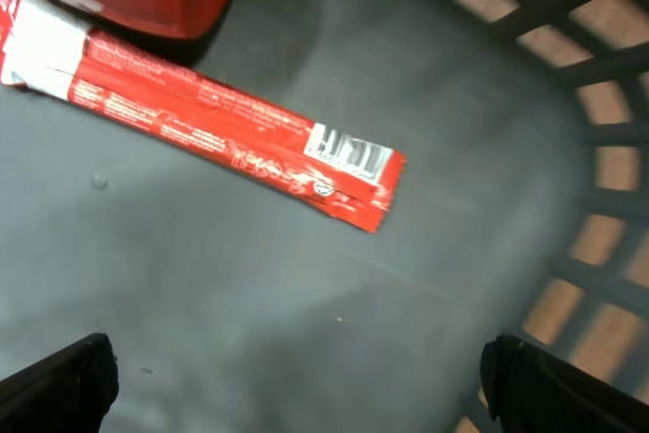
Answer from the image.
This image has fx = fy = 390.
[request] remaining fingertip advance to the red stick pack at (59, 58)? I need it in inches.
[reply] 2.7 in
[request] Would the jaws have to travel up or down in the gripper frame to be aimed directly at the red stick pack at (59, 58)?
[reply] up
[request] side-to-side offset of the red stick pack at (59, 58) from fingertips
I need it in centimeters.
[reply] 8.2 cm to the left
